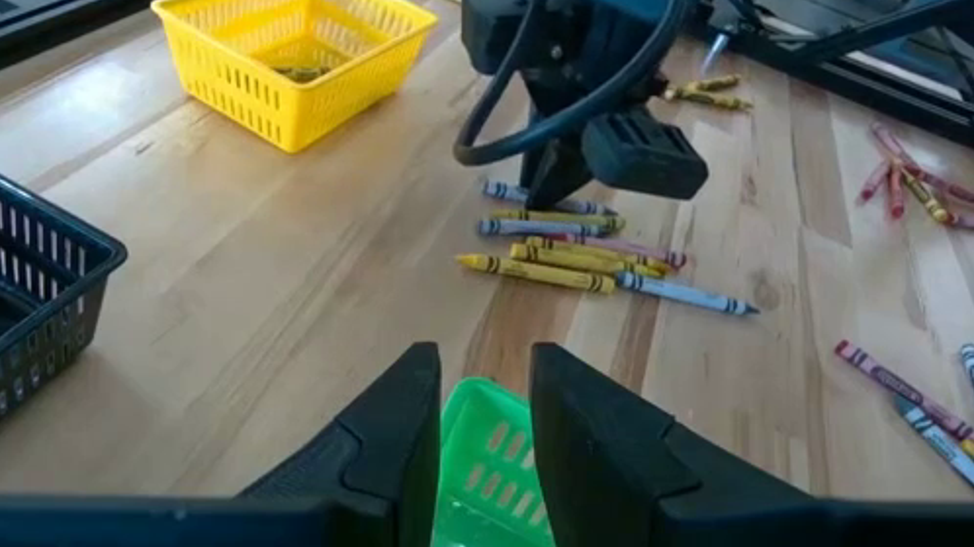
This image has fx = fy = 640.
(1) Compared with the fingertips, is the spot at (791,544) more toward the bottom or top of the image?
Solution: bottom
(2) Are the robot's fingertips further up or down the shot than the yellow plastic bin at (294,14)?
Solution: down
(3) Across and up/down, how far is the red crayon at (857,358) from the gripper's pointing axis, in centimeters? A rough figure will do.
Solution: 24 cm to the right, 12 cm down
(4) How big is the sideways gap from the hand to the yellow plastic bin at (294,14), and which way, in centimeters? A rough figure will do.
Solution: 11 cm to the left
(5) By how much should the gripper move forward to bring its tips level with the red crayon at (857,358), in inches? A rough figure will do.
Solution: 9 in
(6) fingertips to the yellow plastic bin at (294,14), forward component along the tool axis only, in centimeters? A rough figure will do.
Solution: 40 cm
